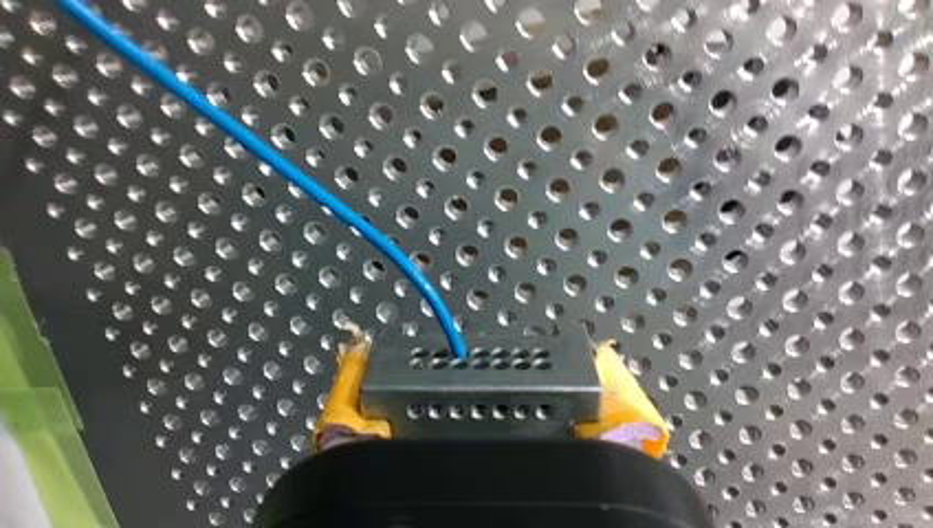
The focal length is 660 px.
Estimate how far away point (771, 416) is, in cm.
27.7
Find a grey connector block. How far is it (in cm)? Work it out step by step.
Location: (520, 390)
Opposite edges: (363, 390), (599, 383)
Span in pixels = √((599 - 363)² + (390 - 383)²) = 236 px
Physical span ≈ 4.0 cm
Distance from the camera = focal length · physical span / span in pixels = 660 · 4.0 / 236 = 11.2 cm
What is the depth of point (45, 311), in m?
0.307
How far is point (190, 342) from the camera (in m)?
0.302
